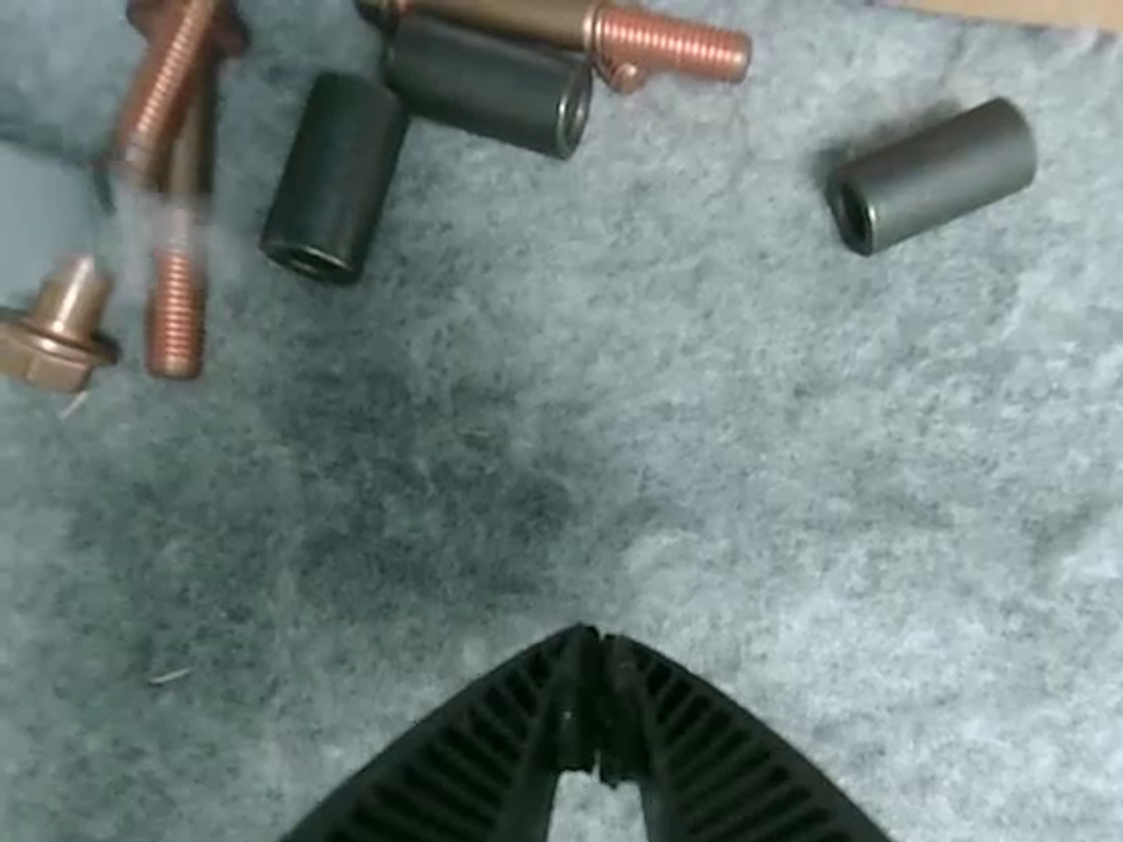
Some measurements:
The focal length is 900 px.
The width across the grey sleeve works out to 17 millimetres.
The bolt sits 164 millimetres from the camera.
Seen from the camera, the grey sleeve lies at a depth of 162 millimetres.
